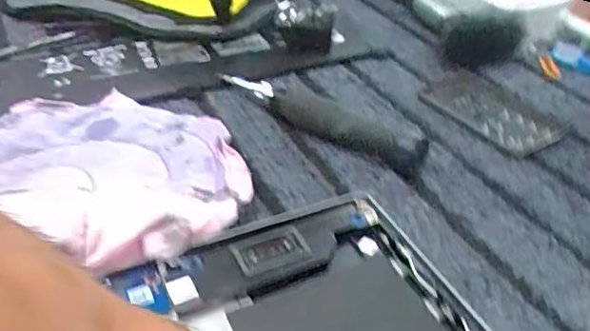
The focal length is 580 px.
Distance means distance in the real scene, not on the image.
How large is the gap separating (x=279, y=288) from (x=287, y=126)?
0.125 meters

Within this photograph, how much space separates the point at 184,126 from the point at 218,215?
0.289 ft

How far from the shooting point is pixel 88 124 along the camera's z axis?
0.322 metres

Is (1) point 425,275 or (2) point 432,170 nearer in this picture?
(1) point 425,275

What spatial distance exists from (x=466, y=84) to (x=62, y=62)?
0.267 meters

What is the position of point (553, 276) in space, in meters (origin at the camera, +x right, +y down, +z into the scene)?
(0.109, 0.047, 0.246)

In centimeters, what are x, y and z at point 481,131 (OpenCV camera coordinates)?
(10.5, -1.9, 32.9)

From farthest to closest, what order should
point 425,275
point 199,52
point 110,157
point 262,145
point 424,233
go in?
point 199,52
point 262,145
point 110,157
point 424,233
point 425,275

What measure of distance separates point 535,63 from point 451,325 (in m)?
0.244

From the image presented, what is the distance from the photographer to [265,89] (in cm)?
34.6

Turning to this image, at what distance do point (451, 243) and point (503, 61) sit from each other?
18.2cm

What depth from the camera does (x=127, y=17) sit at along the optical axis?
0.451m

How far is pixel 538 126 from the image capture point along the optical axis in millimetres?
330

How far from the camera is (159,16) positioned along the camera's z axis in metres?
0.441

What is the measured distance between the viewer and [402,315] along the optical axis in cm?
21.9

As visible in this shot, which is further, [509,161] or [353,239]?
[509,161]

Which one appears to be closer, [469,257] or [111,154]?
[469,257]

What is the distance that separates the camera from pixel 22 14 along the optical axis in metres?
0.463

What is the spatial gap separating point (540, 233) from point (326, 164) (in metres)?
0.110

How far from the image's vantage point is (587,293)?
0.239m

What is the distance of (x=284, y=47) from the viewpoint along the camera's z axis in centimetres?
41.3

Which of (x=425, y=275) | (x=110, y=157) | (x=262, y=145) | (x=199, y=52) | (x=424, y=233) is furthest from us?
(x=199, y=52)

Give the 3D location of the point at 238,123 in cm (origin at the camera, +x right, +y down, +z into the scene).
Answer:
(-3.4, -2.5, 34.9)
